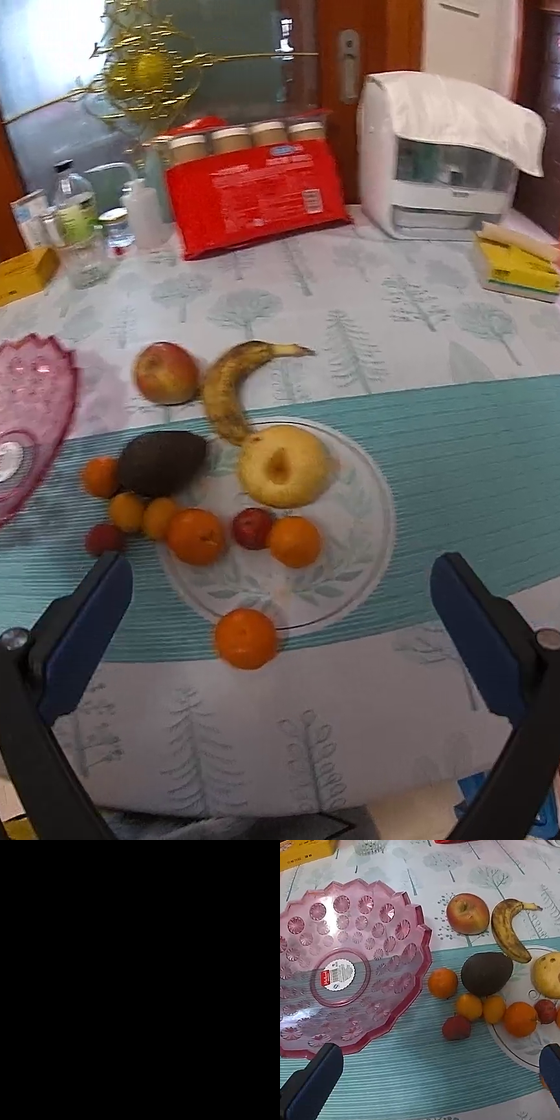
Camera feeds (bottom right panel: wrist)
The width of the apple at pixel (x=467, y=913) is 6.5 cm.
